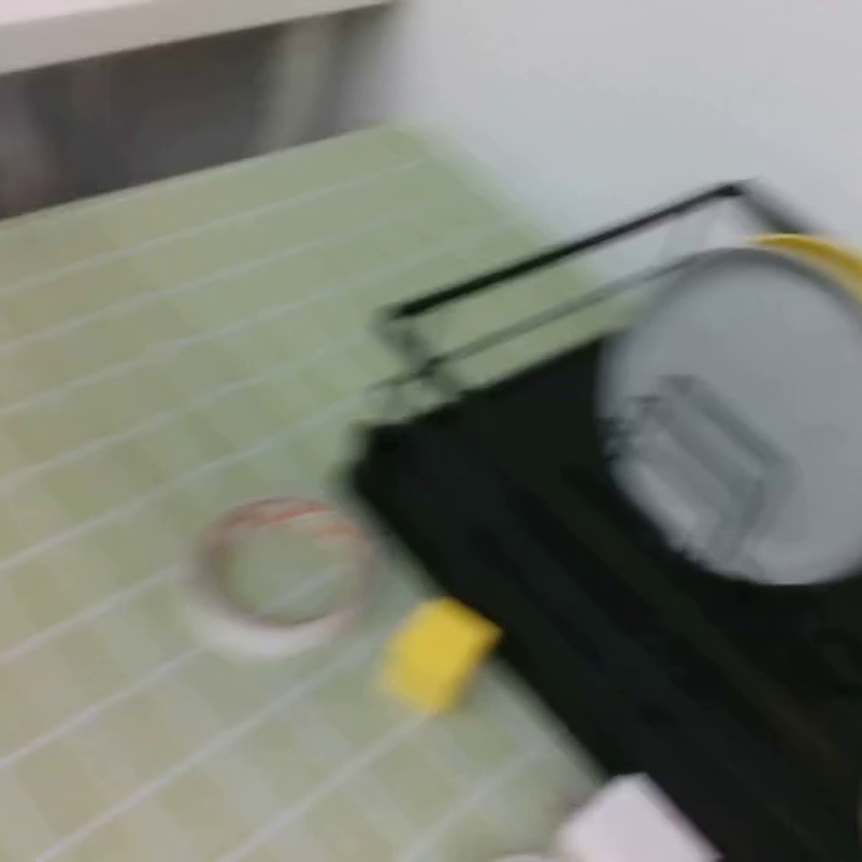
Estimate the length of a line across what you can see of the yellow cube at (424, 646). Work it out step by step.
Real size ~ 4.3 cm
Opposite edges: (399, 630), (472, 678)
Size in the image = sqrt((472 - 399)**2 + (678 - 630)**2) = 87 px
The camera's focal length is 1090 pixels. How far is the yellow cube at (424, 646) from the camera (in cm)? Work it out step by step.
Depth = focal length * real size / size in the image = 1090 * 4.3 / 87 = 53.9 cm
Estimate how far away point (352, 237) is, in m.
0.763
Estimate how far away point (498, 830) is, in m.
0.504
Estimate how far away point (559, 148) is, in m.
0.865
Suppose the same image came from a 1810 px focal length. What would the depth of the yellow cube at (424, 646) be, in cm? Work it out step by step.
Depth = focal length * real size / size in the image = 1810 * 4.3 / 87 = 89.5 cm
